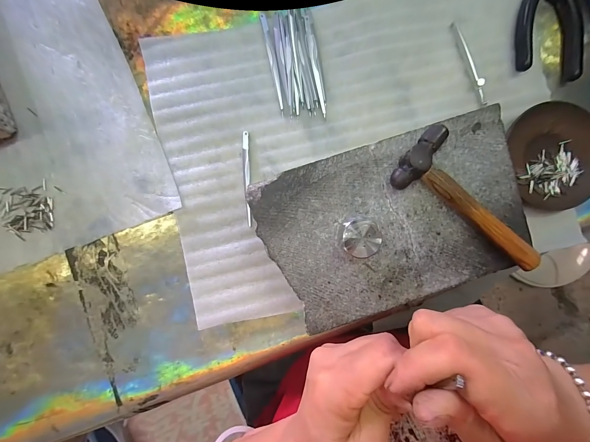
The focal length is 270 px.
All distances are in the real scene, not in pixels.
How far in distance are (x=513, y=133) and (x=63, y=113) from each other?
495 millimetres

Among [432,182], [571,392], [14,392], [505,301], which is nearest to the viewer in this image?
[571,392]

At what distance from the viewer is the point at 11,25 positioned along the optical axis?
0.292m

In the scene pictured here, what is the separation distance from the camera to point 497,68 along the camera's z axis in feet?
1.030

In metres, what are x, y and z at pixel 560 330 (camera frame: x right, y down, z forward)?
(0.868, 0.357, 0.887)

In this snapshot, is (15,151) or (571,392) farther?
(15,151)

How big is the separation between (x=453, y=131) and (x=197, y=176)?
259 millimetres

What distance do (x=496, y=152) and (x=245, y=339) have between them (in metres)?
0.317

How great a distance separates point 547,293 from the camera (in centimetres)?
89.8

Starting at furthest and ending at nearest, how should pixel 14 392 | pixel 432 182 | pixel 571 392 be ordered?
pixel 14 392 → pixel 432 182 → pixel 571 392

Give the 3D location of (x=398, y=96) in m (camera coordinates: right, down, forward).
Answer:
(0.116, -0.140, 0.308)

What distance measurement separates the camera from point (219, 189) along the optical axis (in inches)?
11.78

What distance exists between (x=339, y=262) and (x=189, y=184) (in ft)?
0.593

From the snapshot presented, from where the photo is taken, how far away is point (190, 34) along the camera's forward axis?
0.988ft

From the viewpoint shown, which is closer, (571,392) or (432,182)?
(571,392)

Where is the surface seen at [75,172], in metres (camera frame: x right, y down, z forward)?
(-0.236, -0.052, 0.292)

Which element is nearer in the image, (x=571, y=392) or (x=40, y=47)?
(x=571, y=392)

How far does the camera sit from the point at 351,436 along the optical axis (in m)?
0.155

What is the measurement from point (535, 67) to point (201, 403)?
783 millimetres

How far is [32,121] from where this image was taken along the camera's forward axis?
11.47 inches

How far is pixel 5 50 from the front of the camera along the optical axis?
29.2 cm

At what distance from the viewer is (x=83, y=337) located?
0.967 feet

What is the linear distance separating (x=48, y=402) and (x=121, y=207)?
226mm
